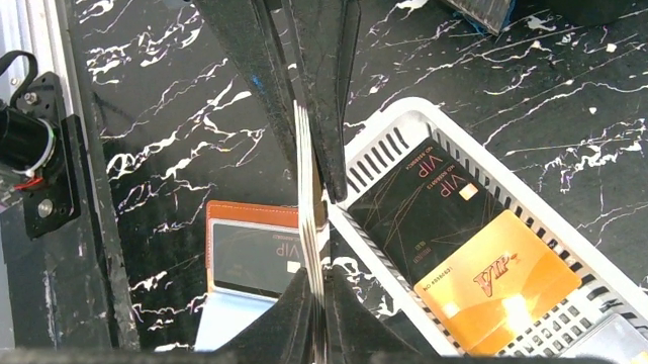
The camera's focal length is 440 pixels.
**What's the spacing between the jaw tips and the orange-gold card at (503, 279)? Use a full sentence.**
The straight-line distance between the gripper tips and the orange-gold card at (503, 279) is 0.186m.

